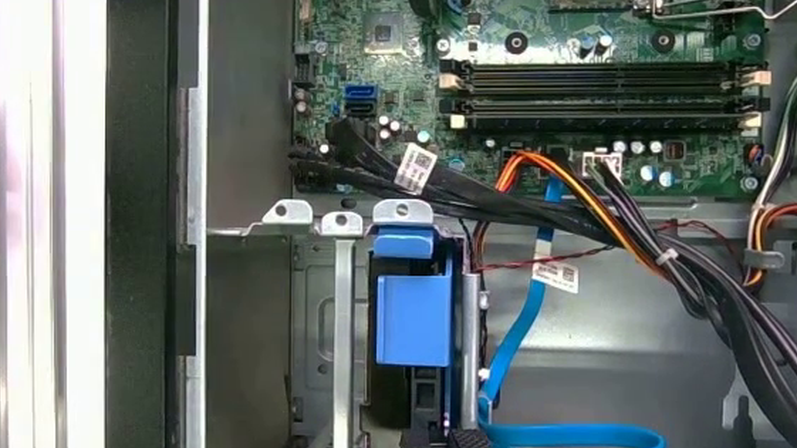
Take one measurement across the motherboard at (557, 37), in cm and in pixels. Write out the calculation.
Actual size ≈ 24.7 cm
Edges: (295, 29), (765, 45)
Apparent size = √((765 − 295)² + (45 − 29)²) = 470 px
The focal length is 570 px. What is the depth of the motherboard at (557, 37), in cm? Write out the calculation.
Distance from the camera = focal length × actual size / apparent size = 570 × 24.7 / 470 = 30.0 cm
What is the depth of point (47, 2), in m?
0.350
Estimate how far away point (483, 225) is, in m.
0.252
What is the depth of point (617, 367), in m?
0.314
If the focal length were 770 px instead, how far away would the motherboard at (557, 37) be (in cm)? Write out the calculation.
Distance from the camera = focal length × actual size / apparent size = 770 × 24.7 / 470 = 40.5 cm
